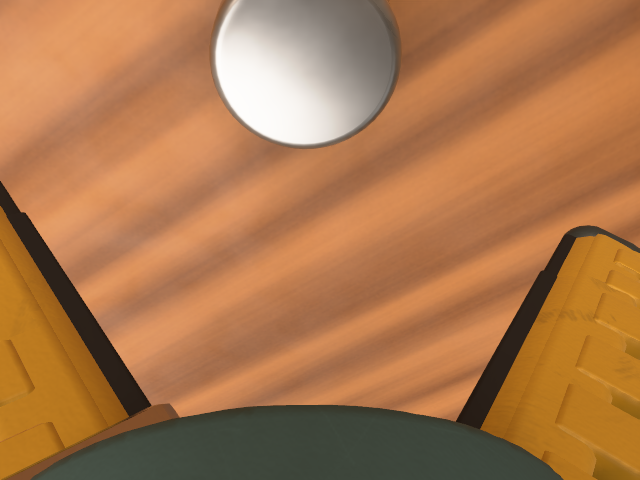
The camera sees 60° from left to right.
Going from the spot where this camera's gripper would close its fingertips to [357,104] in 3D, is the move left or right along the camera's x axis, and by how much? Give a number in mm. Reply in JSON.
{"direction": "right", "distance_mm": 19}

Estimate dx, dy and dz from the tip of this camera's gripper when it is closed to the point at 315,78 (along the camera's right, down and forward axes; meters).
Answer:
(0.005, -0.052, 0.053)

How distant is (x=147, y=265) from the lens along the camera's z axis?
278mm

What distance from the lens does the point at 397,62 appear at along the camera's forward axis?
0.170 metres

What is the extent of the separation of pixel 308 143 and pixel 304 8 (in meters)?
0.043

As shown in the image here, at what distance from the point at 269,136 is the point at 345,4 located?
48 mm

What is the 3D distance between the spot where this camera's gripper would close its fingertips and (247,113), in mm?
75

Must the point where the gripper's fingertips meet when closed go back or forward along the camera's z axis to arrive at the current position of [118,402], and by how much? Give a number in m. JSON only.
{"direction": "back", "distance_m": 0.053}

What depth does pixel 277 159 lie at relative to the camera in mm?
245

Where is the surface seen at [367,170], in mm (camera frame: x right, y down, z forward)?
(22, -32, 251)

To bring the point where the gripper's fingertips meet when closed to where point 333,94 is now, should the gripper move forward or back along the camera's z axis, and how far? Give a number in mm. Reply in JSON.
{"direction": "forward", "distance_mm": 57}

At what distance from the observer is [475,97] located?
232 millimetres

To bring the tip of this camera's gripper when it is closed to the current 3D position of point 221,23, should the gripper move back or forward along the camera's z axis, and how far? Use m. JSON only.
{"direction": "forward", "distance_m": 0.042}

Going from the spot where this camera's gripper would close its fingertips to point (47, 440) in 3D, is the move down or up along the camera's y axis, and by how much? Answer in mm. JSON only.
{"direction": "down", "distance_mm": 19}

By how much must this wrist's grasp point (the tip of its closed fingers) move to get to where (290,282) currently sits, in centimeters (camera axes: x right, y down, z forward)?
(-0.9, 2.1, 17.3)

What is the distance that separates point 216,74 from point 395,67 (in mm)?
55

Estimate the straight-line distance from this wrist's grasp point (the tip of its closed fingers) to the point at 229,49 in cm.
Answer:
7.7

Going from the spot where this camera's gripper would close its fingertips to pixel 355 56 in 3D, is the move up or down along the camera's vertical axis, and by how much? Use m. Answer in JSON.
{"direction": "up", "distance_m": 0.058}

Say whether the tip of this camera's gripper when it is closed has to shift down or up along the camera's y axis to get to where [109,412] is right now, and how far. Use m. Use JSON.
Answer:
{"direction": "down", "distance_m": 0.018}

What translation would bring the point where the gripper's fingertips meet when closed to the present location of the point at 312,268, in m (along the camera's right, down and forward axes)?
(0.003, 0.013, 0.167)
